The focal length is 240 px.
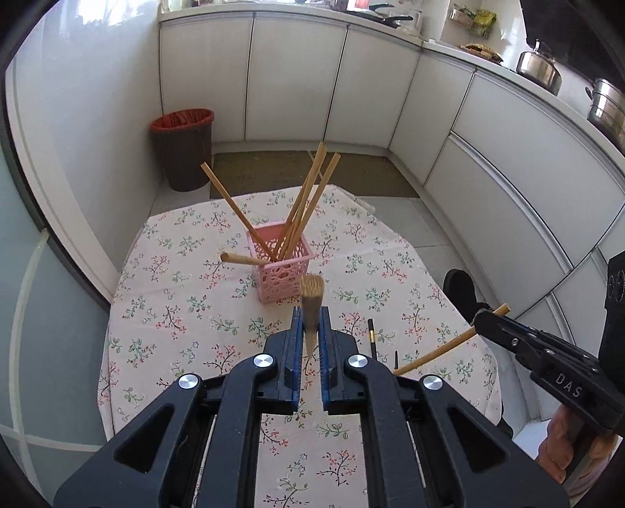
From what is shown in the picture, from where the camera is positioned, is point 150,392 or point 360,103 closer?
point 150,392

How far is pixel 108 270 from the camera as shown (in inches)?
12.73

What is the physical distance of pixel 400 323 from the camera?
0.38 meters

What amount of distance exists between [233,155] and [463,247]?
1.14 meters

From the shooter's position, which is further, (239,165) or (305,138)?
(305,138)

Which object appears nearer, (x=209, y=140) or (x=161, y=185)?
(x=209, y=140)

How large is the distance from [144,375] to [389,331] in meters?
0.39

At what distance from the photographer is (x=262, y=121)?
985 mm

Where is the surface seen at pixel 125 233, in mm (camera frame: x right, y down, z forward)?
(-577, -69, 580)

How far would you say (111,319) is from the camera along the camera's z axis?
0.29 m

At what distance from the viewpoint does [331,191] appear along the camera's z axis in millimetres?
548

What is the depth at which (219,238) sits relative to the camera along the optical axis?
1.396ft

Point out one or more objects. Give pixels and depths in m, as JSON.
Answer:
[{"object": "floral-clothed tabletop", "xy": [187, 312], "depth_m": 0.329}, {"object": "pink perforated plastic holder", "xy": [281, 270], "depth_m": 0.312}]

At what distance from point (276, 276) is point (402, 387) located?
26.1cm

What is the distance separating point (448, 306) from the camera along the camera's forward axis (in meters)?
0.41

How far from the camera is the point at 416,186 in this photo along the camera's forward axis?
1.12 meters

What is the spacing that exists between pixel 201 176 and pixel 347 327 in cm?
85.1

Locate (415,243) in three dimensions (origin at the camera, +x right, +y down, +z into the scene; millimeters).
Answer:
(412, -50, 901)
